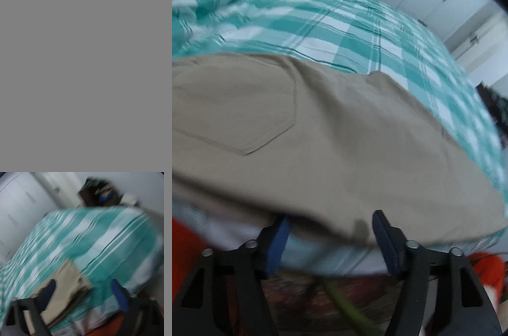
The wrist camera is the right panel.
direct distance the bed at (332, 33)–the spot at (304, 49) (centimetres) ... 12.2
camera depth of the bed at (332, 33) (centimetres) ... 27.6
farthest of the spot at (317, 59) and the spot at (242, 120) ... spot at (317, 59)
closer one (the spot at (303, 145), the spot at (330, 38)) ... spot at (303, 145)
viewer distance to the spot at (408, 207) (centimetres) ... 16.7
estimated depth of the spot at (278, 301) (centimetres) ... 41.5
